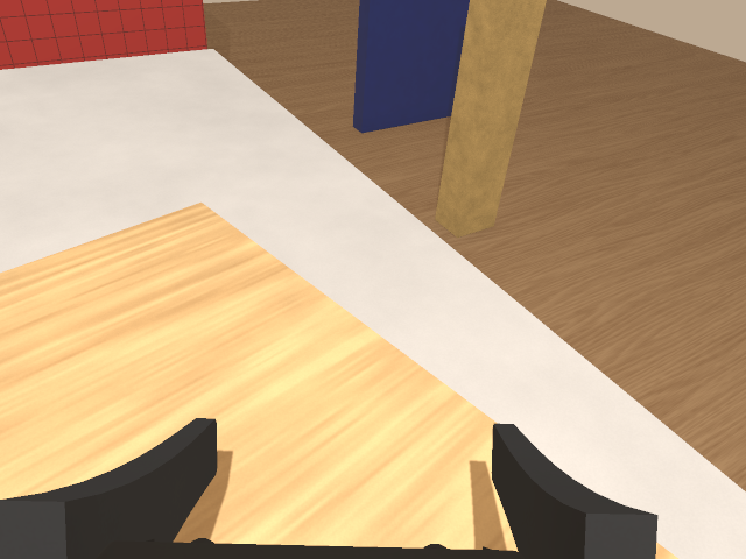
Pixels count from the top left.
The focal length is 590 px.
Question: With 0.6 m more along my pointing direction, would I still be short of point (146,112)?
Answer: No.

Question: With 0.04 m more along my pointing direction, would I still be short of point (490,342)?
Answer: Yes.

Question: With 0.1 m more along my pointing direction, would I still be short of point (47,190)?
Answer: Yes.

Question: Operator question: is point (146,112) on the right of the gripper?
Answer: No.

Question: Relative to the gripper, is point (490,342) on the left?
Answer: No.

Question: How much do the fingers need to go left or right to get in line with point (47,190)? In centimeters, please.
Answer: 18.1 to the left

